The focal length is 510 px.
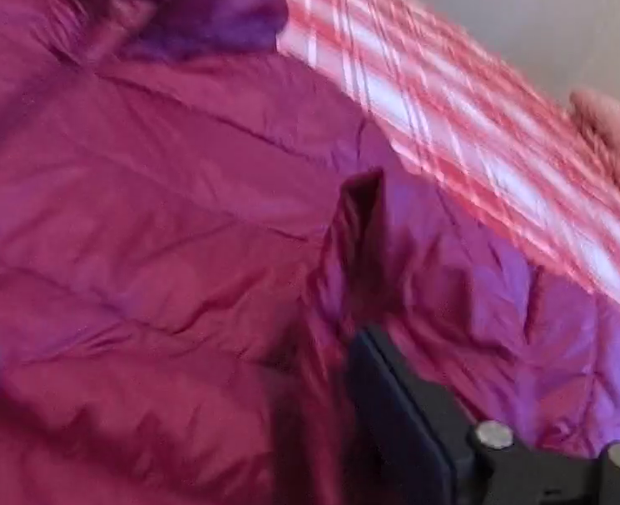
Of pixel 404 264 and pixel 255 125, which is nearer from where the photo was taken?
pixel 404 264

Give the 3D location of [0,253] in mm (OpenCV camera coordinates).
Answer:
(-86, 2, 127)

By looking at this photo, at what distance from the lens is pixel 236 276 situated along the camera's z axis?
171 mm

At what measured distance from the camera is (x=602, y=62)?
1.830m

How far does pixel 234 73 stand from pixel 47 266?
16.0 cm

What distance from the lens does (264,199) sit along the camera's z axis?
0.680ft

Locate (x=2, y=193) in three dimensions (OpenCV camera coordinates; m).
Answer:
(-0.092, -0.017, 0.137)

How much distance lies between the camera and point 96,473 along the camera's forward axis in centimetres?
10.4

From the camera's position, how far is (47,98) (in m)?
0.175

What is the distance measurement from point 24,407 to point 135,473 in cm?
3.0

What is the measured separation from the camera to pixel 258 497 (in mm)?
119

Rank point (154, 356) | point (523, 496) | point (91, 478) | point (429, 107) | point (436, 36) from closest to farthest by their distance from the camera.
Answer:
point (523, 496) < point (91, 478) < point (154, 356) < point (429, 107) < point (436, 36)

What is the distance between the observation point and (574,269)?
0.449 metres

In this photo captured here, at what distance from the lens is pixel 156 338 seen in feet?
0.453

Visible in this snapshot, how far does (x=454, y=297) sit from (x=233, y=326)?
6.6cm

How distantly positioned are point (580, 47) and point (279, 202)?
2.187 metres

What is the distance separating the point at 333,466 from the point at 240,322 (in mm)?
58

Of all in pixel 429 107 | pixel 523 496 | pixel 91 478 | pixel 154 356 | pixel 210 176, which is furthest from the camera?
pixel 429 107

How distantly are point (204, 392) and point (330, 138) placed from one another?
171 millimetres

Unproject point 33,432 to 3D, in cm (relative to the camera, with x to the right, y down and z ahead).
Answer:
(-6.0, 4.3, 10.1)

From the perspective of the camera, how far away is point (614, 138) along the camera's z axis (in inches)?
38.90

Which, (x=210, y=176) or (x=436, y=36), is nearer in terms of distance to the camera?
(x=210, y=176)
